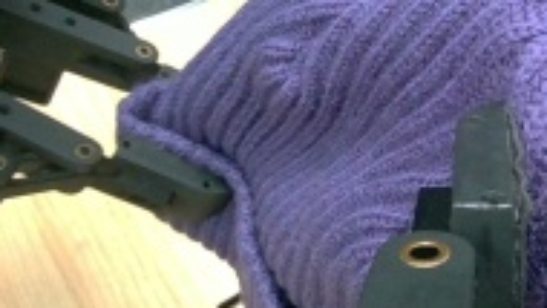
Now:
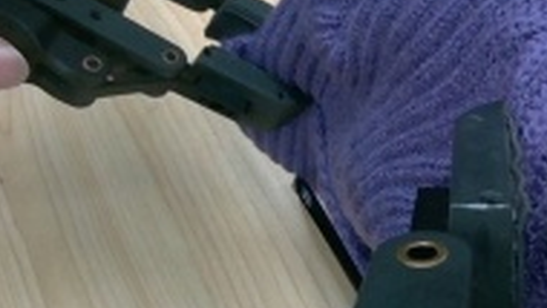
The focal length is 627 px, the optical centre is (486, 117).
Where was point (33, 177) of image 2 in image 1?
out of view
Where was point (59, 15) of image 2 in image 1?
moved
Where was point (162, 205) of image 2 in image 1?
out of view
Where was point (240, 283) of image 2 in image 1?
out of view
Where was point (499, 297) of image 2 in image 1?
on the gripper
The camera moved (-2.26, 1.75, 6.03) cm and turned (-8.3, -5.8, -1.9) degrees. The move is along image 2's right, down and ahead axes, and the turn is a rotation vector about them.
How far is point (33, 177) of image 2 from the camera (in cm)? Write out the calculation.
In image 1: out of view, so can't triangulate
Estimated depth ~ 32.3 cm
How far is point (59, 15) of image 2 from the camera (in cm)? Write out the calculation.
In image 1: it moved, so can't triangulate
Estimated depth ~ 17.6 cm
